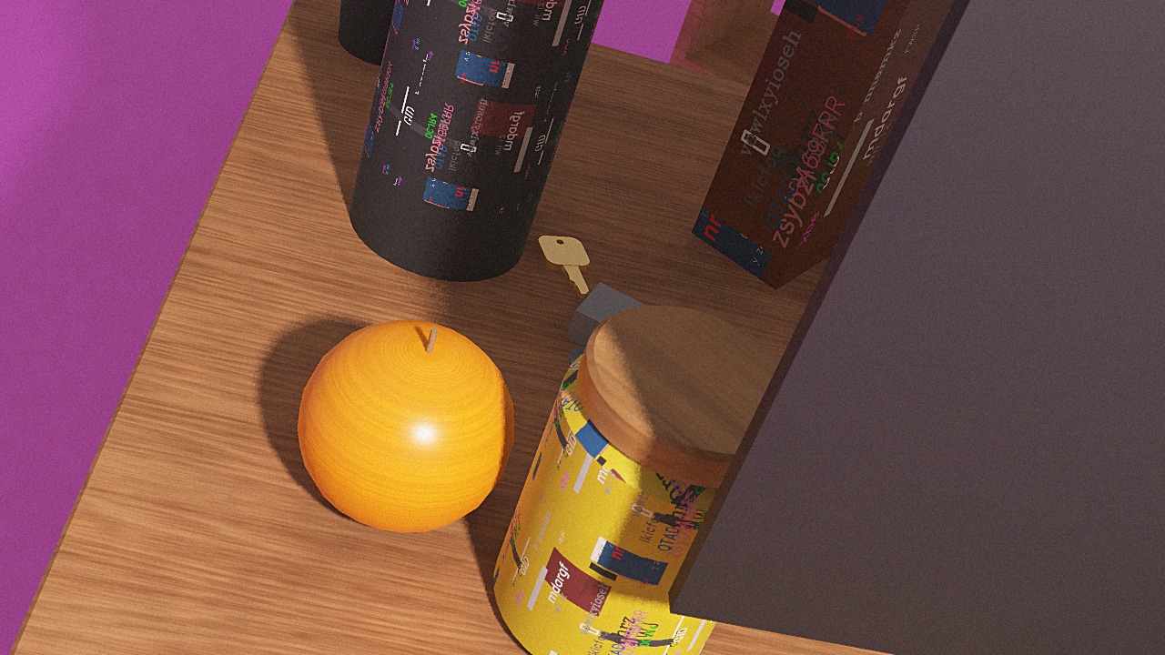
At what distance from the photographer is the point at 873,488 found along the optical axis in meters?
0.384

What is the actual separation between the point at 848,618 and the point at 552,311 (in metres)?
0.283

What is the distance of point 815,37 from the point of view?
67.3 centimetres

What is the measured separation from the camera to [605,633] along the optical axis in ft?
1.562

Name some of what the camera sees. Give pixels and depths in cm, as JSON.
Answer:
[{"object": "jar", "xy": [628, 483], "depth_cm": 44.0}]

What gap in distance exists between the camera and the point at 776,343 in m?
0.700

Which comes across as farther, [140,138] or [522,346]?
[140,138]

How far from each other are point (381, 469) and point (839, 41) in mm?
321

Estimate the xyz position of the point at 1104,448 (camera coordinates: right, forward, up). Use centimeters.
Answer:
(13.9, 37.7, -3.2)

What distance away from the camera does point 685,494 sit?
1.442 feet

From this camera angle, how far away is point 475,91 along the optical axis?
60.1cm

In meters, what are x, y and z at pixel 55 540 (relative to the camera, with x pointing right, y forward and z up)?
(-0.560, 1.500, -0.227)

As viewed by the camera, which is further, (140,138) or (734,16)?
(140,138)

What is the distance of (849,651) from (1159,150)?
0.284 m

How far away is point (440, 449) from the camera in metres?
0.487

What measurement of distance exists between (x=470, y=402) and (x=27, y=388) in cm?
131.5

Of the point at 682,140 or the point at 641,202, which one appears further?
the point at 682,140

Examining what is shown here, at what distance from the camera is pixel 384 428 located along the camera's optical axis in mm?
483
